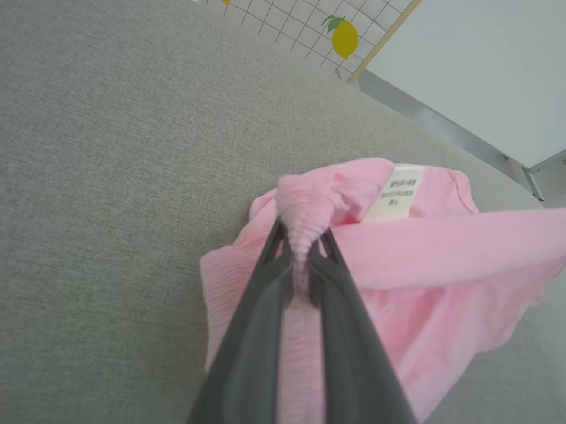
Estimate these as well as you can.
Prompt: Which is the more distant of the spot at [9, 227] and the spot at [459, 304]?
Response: spot at [459, 304]

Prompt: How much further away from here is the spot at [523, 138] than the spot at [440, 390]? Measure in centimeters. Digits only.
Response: 95.1

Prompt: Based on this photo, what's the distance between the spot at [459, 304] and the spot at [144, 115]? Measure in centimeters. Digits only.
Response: 28.2

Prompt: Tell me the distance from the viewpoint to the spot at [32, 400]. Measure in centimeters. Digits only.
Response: 11.8

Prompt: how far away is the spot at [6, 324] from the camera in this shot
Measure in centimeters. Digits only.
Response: 12.1

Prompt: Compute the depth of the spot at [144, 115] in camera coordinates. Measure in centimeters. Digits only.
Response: 18.9

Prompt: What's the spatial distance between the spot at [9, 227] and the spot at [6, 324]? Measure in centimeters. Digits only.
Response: 4.4

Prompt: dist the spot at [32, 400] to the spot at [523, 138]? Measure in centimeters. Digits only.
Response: 159.6

